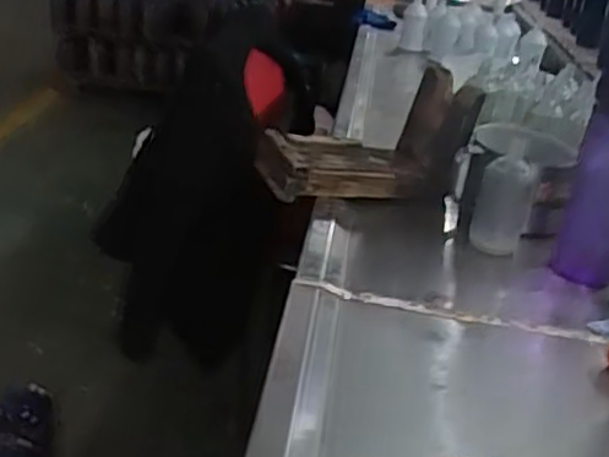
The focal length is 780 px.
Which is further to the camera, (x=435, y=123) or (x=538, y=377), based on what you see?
(x=435, y=123)

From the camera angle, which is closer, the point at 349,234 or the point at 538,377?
the point at 538,377

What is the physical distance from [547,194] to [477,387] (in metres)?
0.322

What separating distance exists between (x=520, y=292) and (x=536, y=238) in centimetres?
12.2

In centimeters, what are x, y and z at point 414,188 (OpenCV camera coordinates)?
(13.6, -4.9, 94.4)

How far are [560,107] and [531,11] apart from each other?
1.665 metres

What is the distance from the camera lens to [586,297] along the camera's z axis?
2.556 ft

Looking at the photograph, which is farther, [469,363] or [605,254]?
[605,254]

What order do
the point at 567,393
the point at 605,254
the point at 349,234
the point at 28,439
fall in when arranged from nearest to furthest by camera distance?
the point at 567,393 < the point at 605,254 < the point at 349,234 < the point at 28,439

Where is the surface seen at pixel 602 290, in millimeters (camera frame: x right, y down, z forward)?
(308, 64, 795)

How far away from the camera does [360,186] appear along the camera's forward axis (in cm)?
90.5

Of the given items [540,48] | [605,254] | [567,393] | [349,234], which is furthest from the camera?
[540,48]

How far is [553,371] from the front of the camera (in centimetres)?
67.3

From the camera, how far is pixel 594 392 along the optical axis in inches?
25.45

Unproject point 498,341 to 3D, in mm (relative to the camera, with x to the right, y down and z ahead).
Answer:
(174, 101, 696)

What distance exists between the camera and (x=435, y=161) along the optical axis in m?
0.947

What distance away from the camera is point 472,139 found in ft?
3.006

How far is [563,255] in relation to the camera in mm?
821

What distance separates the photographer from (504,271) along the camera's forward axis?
0.813m

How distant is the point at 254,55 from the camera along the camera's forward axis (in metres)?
1.423

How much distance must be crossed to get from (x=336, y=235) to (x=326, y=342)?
206 millimetres

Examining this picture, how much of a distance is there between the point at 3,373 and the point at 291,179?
1.284 metres

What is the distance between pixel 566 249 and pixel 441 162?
19.1 centimetres
